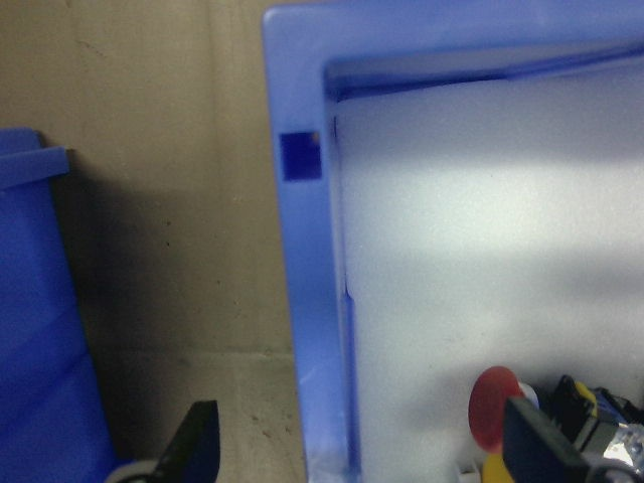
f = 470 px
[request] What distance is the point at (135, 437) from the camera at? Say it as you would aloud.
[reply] Twenty-seven centimetres.
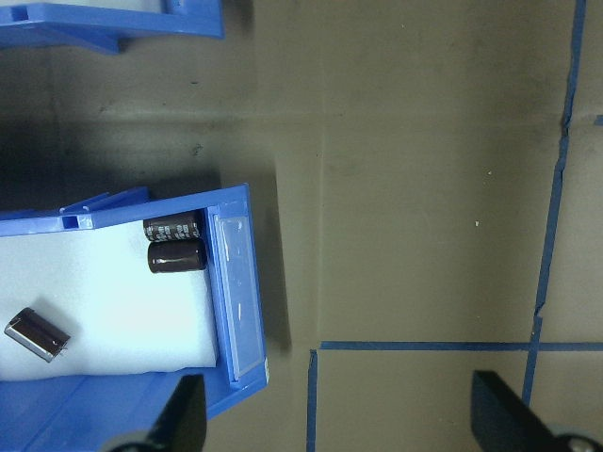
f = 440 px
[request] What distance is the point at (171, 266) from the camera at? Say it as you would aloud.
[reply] Thirty-eight centimetres.
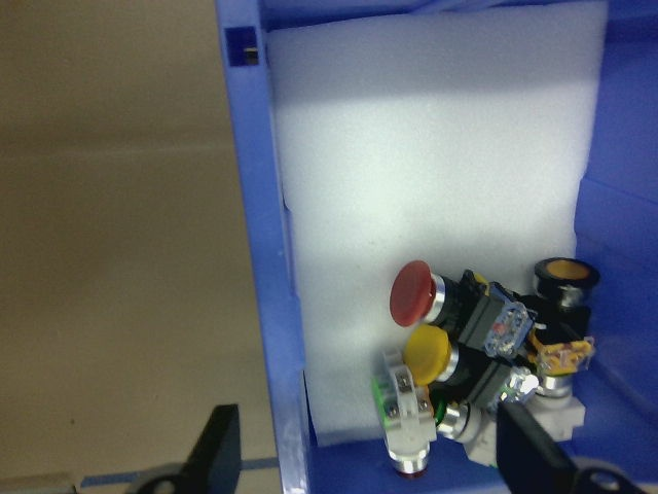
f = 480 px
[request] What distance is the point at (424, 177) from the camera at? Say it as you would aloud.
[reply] Twenty-seven centimetres.
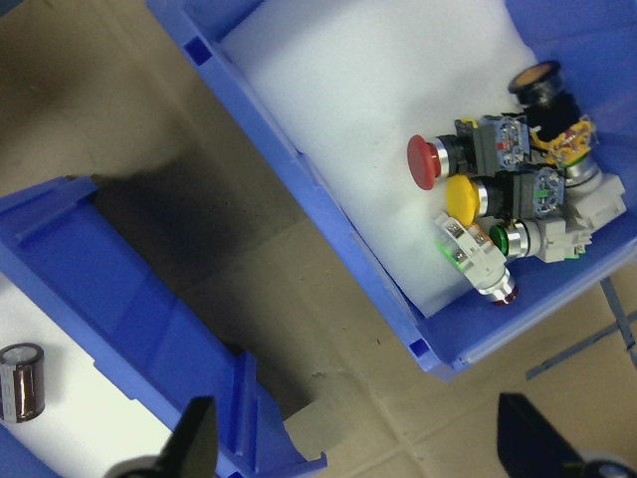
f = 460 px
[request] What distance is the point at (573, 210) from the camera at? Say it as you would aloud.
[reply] Thirty-three centimetres.
